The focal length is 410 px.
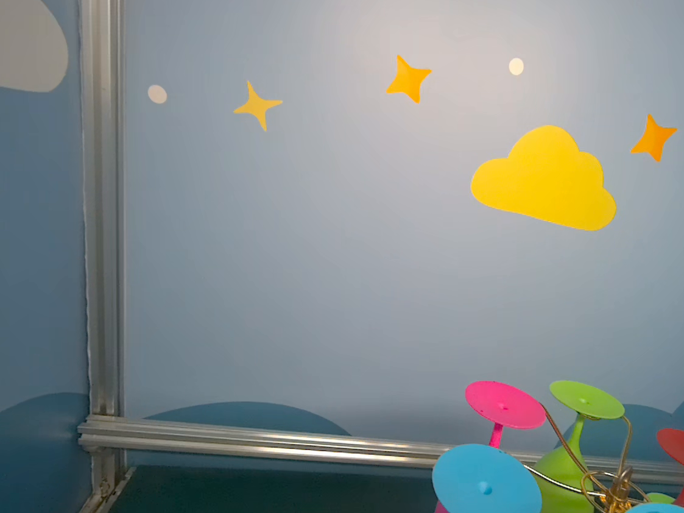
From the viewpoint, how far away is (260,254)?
25.03 inches

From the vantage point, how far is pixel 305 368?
2.217 ft

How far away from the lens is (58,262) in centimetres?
56.9

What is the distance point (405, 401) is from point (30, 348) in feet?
1.624

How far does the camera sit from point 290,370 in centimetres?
67.8

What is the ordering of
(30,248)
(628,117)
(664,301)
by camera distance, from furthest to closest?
(664,301) → (628,117) → (30,248)

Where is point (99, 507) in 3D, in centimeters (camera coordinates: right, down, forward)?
(-32.8, 32.8, 62.4)

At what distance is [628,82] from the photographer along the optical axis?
561 millimetres

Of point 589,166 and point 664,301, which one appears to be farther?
point 664,301

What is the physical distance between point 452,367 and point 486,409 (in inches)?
14.17

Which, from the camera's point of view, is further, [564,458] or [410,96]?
[410,96]

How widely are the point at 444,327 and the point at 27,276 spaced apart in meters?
0.523

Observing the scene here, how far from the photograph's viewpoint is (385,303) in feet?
2.126

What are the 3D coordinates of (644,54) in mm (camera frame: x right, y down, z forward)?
(441, -276, 552)

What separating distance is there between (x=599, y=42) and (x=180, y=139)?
584 mm

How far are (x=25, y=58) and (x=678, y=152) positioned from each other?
2.733ft

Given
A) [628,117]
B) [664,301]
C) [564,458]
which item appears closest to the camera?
[564,458]

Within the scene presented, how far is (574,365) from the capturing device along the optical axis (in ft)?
2.194

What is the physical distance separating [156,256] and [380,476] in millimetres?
485

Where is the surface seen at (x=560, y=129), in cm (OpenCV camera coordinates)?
(32.6, -17.6, 58.0)

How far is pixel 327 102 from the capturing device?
58.6 centimetres

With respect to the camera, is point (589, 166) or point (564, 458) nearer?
point (564, 458)

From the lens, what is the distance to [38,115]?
51.7 centimetres
